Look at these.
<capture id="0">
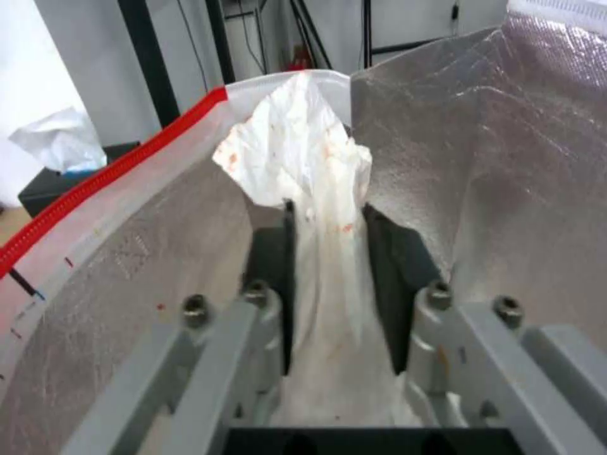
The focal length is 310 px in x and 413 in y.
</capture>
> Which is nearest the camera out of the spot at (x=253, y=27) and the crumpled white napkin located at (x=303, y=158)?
crumpled white napkin located at (x=303, y=158)
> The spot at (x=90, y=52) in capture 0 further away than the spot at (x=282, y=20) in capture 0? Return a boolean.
false
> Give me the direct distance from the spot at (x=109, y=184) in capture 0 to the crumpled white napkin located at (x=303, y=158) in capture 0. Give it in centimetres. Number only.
12.1
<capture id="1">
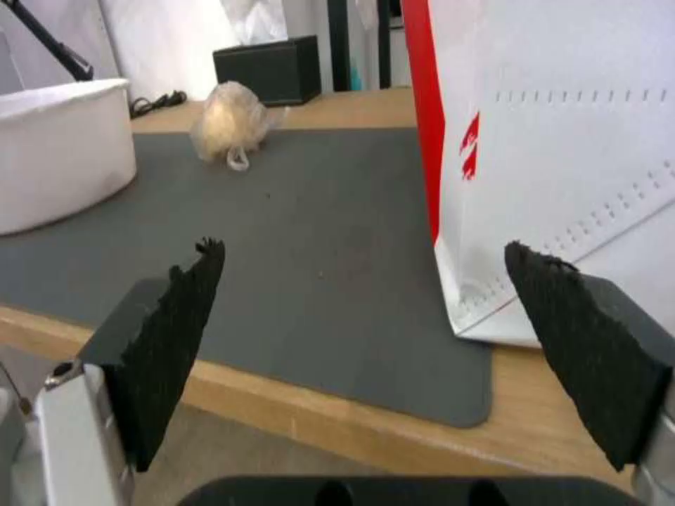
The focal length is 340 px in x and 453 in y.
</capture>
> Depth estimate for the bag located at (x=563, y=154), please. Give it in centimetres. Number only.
15.6
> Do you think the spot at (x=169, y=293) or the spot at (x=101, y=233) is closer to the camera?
spot at (x=169, y=293)
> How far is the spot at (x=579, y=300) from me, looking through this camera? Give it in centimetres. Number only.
8.8
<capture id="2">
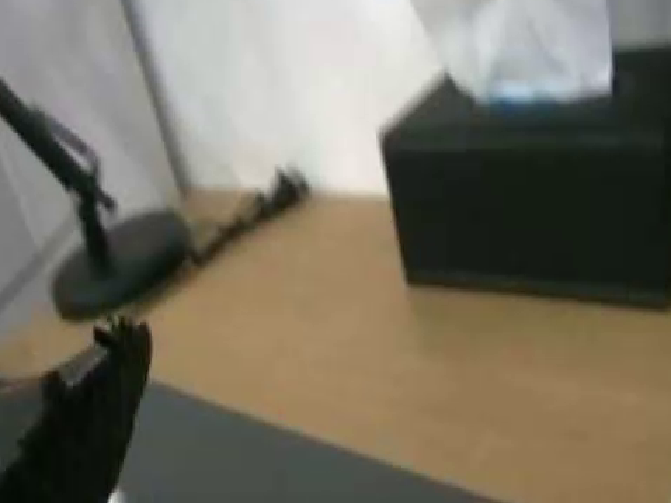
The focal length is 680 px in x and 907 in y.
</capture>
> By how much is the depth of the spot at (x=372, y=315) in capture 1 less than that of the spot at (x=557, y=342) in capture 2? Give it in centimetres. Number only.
20.1
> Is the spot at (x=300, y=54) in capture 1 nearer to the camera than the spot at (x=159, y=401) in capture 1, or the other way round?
spot at (x=159, y=401) in capture 1
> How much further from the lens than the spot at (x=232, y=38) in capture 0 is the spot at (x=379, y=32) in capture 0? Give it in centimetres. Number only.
92.9
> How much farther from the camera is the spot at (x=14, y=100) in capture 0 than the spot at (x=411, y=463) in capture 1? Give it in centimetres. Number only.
46.1
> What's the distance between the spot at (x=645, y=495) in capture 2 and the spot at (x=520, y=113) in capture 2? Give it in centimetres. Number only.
22.6
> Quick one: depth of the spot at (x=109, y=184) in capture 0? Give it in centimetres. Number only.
17.6
